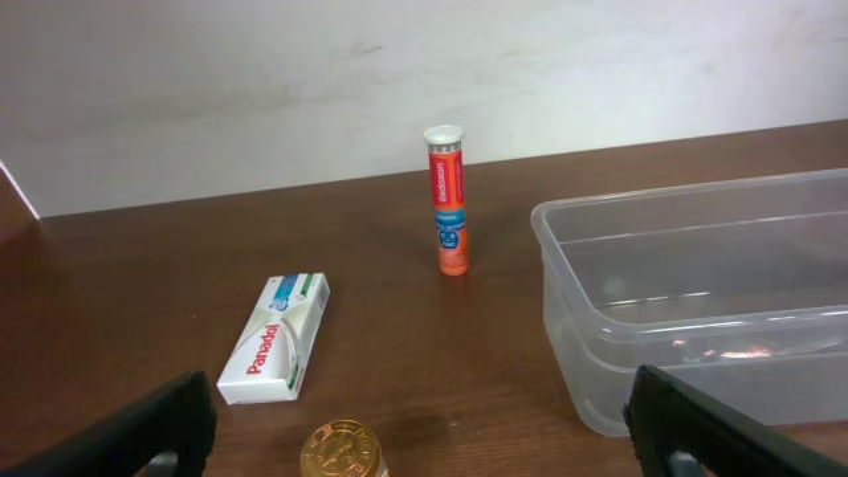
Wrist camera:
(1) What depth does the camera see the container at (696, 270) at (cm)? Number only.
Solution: 34.1
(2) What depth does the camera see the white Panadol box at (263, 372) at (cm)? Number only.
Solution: 29.4
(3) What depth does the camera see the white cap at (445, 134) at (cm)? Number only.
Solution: 33.8
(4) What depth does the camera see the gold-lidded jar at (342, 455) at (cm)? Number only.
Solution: 20.9
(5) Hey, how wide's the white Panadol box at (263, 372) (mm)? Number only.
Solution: 54
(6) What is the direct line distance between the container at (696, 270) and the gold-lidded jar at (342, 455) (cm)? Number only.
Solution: 29.9
